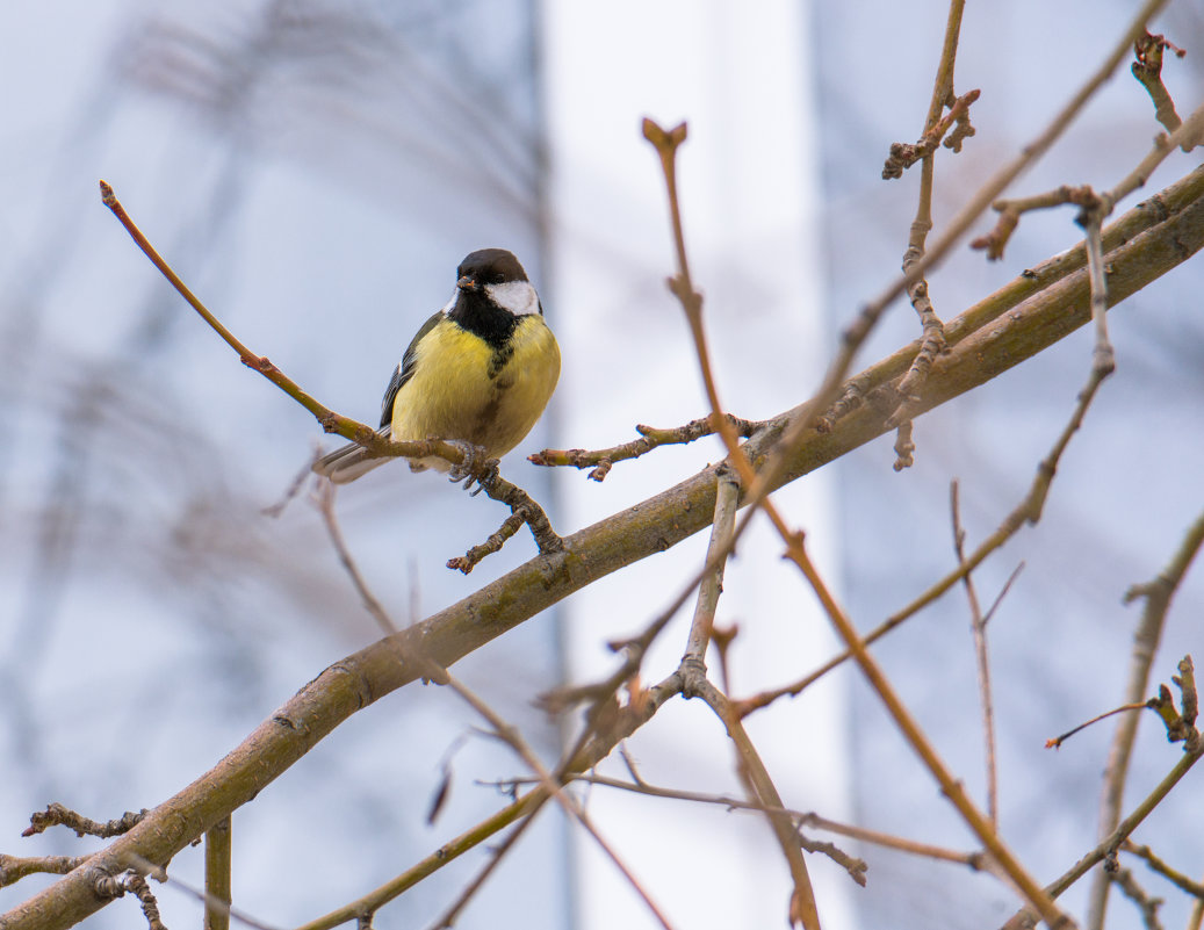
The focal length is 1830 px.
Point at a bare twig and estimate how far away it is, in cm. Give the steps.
Pixel: (353, 426)
Opposite edges: (100, 192), (559, 549)
Apparent size = √((559 - 100)² + (549 - 192)²) = 581 px
True size ≈ 22.0 cm
Distance = focal length × true size / apparent size = 1830 × 22.0 / 581 = 69.3 cm
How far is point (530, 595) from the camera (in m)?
0.724
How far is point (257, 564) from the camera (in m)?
0.878
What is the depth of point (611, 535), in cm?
73.4
